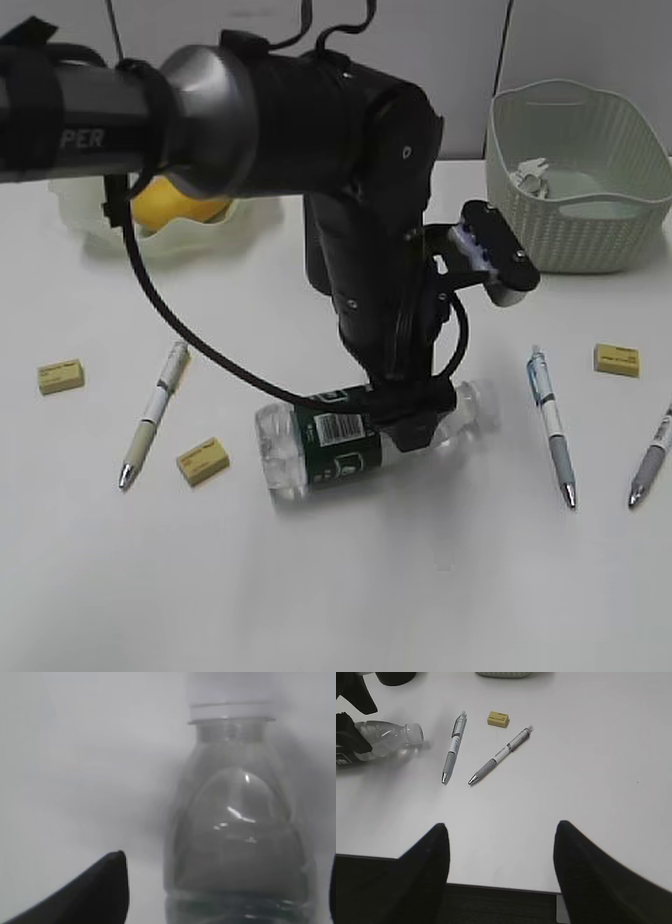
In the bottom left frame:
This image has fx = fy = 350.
- In the direction the gripper is pointing, how far off is the bottle @ column 238, row 861? [cm]
- I'd say 3 centimeters.
- Are you pointing at the bottle @ column 238, row 861 closely enough that the miss is under 3 centimeters? (yes/no)
- yes
